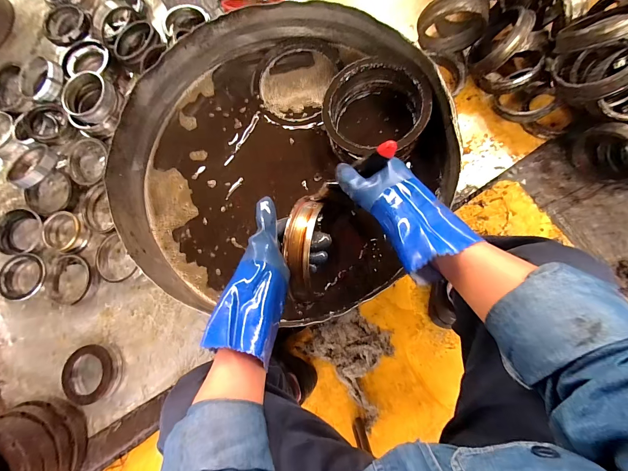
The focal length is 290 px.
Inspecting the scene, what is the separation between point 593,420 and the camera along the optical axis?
0.213m

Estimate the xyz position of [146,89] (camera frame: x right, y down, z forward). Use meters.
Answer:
(-0.295, -0.256, 0.508)

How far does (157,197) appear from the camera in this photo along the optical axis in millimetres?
548

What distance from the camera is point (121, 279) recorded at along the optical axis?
800 millimetres

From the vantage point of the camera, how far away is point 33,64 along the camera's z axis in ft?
2.760

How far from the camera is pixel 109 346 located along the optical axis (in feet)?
2.496

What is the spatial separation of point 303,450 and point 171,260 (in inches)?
14.35

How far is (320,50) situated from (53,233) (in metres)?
0.885

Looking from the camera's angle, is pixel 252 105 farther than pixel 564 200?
No

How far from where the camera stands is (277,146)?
1.795 feet

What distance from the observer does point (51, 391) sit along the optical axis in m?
0.751

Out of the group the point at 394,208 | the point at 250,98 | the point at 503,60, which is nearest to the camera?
the point at 394,208

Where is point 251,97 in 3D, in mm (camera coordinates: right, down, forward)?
(-123, -271, 567)

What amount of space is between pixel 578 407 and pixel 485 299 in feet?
0.346

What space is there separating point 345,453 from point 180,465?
261 mm

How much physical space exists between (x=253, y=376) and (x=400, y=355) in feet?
1.743

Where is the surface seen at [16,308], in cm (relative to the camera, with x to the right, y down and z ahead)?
(-82.8, 20.4, 80.6)

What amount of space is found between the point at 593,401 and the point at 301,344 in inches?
24.22

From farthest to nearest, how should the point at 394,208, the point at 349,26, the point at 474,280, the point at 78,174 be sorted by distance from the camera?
the point at 78,174
the point at 349,26
the point at 394,208
the point at 474,280

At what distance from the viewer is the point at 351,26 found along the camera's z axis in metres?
0.508

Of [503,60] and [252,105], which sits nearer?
[252,105]

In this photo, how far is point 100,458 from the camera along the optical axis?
2.387 ft

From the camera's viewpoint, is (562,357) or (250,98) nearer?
(562,357)
